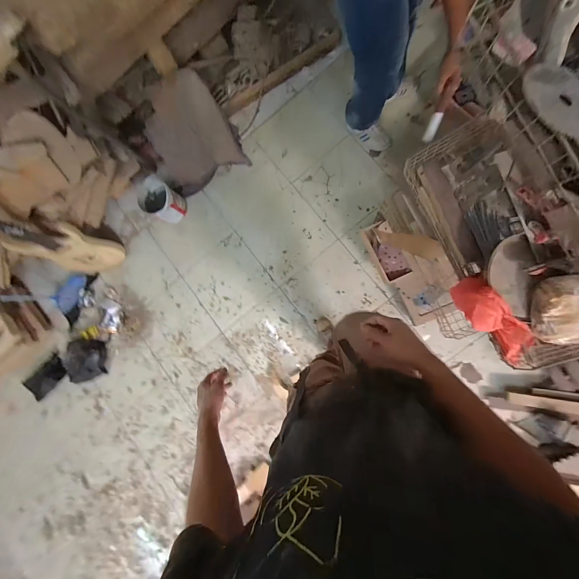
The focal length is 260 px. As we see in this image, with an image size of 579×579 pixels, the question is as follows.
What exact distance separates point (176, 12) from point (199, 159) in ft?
1.829

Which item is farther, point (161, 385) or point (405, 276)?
point (161, 385)

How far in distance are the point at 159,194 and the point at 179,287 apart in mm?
502

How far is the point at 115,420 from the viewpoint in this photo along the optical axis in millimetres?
1447

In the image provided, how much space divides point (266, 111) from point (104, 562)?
2.511 meters

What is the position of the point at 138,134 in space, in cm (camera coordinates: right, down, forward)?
(-79.2, -81.4, 138.5)

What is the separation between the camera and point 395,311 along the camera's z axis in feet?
4.227

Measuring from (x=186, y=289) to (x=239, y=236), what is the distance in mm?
408

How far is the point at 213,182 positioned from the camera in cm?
145.9

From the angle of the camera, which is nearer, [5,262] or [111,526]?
[5,262]

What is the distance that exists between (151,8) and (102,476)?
6.895 ft

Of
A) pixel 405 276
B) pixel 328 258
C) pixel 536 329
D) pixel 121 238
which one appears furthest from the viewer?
pixel 121 238

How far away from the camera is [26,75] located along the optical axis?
2.852 feet

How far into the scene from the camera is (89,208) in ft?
4.309

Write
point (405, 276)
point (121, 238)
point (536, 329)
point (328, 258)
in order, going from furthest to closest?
point (121, 238) → point (328, 258) → point (405, 276) → point (536, 329)

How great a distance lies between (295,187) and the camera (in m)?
1.401

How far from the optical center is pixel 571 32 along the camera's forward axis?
10.78 inches

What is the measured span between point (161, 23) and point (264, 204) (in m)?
0.808

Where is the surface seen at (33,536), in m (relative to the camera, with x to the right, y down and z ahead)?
(-1.291, 1.245, 1.333)

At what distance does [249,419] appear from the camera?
1.341 meters

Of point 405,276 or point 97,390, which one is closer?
point 405,276

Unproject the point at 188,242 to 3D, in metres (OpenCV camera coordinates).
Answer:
(-0.550, -0.253, 1.438)

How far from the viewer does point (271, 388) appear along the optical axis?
4.417 ft
